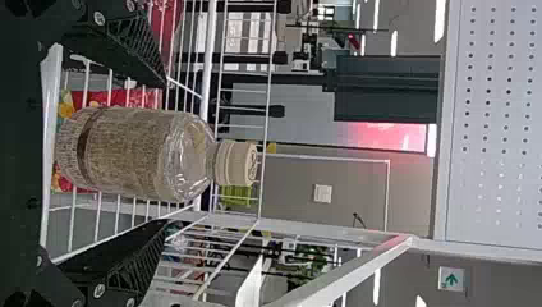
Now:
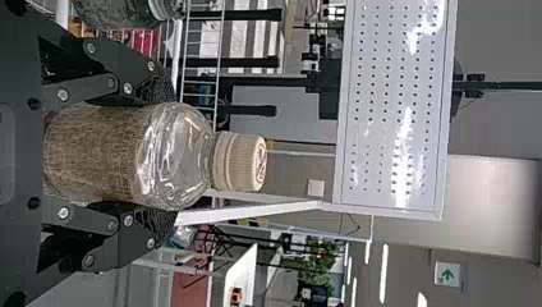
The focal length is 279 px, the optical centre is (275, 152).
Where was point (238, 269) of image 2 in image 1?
[247, 287]
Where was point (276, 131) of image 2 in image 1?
[282, 132]
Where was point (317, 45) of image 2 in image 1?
[308, 44]
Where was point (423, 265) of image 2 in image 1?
[424, 269]
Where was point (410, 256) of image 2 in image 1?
[413, 261]
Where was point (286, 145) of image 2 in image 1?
[292, 148]
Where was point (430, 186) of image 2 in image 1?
out of view
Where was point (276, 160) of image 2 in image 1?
[281, 163]
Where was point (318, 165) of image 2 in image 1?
[327, 170]
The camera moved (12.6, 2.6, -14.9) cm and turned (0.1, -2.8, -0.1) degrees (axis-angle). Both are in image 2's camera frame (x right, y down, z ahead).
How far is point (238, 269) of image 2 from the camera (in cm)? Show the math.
Same point in image 1: (247, 287)
Lens distortion: small
Corrected for the turn = (247, 287) rotated by (-0.1, 2.8, 0.1) degrees = (260, 287)
Shift in x = 260 - 238 = 22 px
Pixels from centre = 260 - 275 = -15 px
Depth = (focal length * move right - pixels from centre * move ahead) / shift = (279 * 12.6 - (-15) * (-14.9)) / 22 = (3515.4 - 223.5) / 22 = 3291.9 / 22 = 149.6 cm
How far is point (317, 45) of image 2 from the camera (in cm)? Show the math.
Same point in image 1: (308, 44)
Lens distortion: small
Corrected for the turn = (308, 44) rotated by (-0.1, 2.8, 0.1) degrees = (322, 44)
Shift in x = 322 - 317 = 5 px, too small to triangulate
Depth: about 864.4 cm
